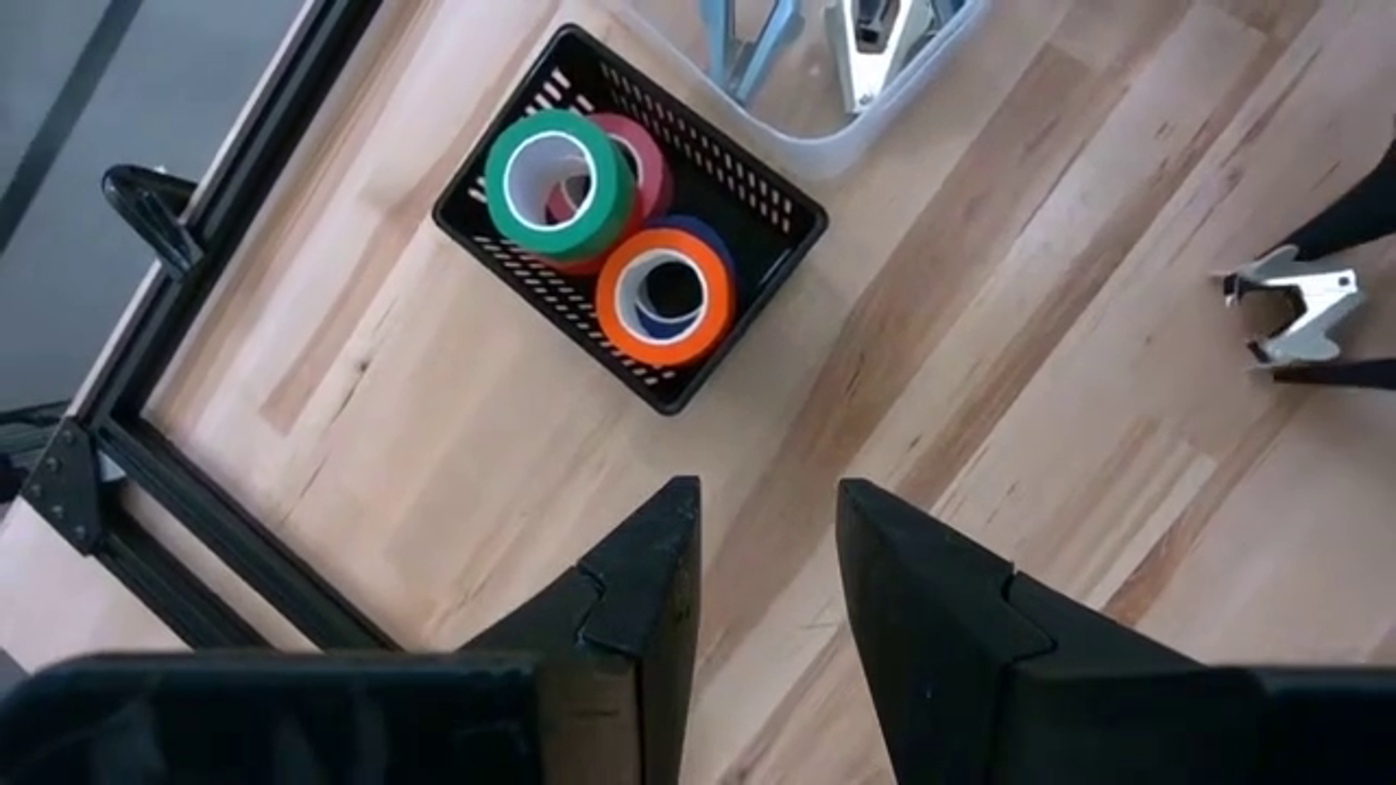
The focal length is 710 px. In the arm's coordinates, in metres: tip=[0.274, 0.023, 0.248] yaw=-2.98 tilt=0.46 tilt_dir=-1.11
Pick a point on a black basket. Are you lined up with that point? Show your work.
Black basket: at (762, 219)
Where the gripper would land: (797, 483)
Offset right in the image ≈ -0.015 m
Offset up in the image ≈ 0.131 m
Image right, in the arm's axes = (cos(yaw), sin(yaw)) = (cos(-2.98), sin(-2.98)) = (-0.987, -0.161)
Image up, in the arm's axes = (-sin(yaw), cos(yaw)) = (0.161, -0.987)
Move = offset right · image right + offset up · image up = -0.015 · (-0.987, -0.161) + 0.131 · (0.161, -0.987) = (0.036, -0.127) m
Target = tip + move = (0.274, 0.023) + (0.036, -0.127) = (0.310, -0.104) m
Length of the move = √(0.036² + (-0.127)²) = 0.132 m
Lined up (within 0.02 m)? 0.132 ≥ 0.02, so no
